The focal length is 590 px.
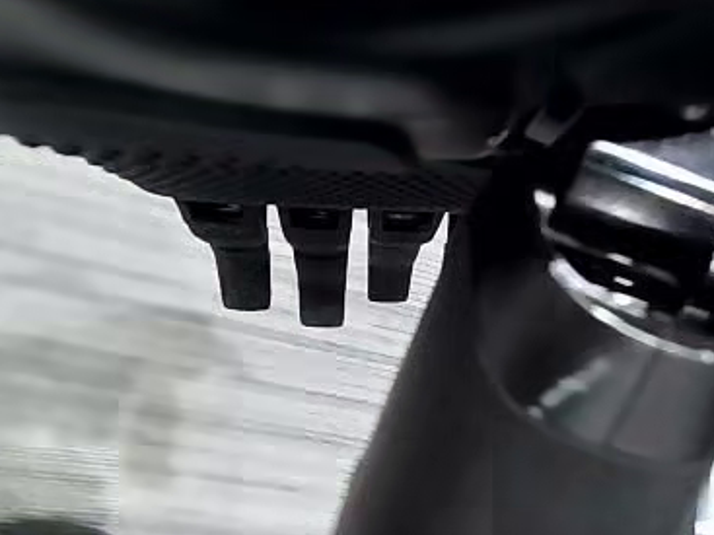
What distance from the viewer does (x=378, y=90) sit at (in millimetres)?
58

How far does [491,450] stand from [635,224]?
3.2cm

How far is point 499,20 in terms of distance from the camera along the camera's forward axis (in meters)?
0.052

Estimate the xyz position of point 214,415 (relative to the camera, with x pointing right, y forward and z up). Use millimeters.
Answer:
(-140, 585, -147)

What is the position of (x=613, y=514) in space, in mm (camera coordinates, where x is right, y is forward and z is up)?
(30, 65, -29)

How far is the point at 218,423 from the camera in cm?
58.5

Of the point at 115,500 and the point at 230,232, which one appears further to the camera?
the point at 115,500

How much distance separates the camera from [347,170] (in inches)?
2.98

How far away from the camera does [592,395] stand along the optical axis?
2.47 inches

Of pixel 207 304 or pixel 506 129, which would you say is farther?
pixel 207 304

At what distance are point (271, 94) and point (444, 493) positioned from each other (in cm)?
5.4

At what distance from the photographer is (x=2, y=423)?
1.755 feet

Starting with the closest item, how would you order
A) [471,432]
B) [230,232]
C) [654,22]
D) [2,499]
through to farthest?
1. [654,22]
2. [471,432]
3. [230,232]
4. [2,499]

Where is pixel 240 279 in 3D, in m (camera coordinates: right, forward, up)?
(-0.032, 0.164, -0.004)

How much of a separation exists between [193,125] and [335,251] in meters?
0.086

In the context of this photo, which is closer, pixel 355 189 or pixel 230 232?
pixel 355 189

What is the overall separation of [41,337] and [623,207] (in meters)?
0.588

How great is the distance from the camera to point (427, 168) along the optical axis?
0.075 m

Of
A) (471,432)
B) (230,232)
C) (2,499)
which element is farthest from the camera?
(2,499)

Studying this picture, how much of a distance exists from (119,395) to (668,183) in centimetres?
57.6

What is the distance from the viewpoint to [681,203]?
0.219 ft

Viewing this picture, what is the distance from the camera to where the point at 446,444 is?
0.247 ft

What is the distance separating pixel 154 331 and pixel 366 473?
20.91 inches
